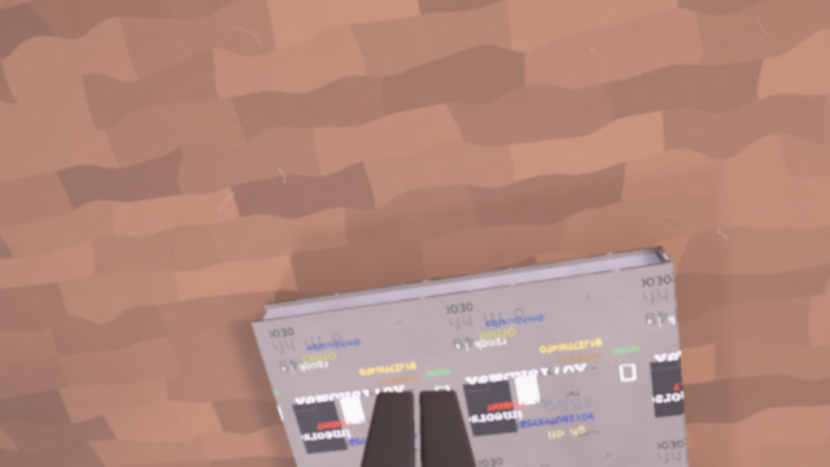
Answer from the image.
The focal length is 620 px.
[request] Where do I need to move, side to side and up and down, to be pointing at point (781, 56)?
[reply] Right: 112 mm, then up: 55 mm.
[request] Where do I need to move, side to side and up and down, to be pointing at point (423, 212)?
[reply] Right: 4 mm, then up: 2 mm.
[request] How far is point (87, 226) from the end effector fingertips?
[reply] 184 mm.
[request] tcp to point (781, 56) along the approach axis, how far
[reply] 109 mm.
